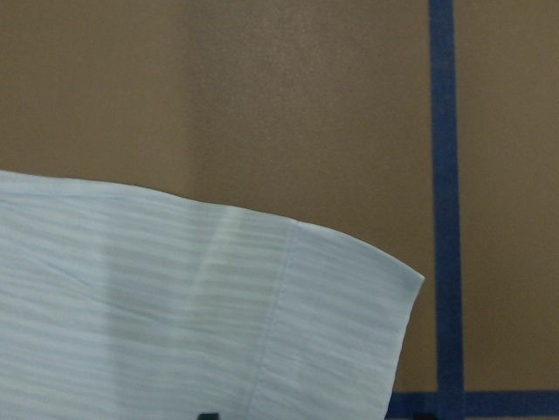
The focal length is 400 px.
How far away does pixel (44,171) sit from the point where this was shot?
0.158 m

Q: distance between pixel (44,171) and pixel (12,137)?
0.019 m

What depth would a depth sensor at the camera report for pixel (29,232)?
0.155 m

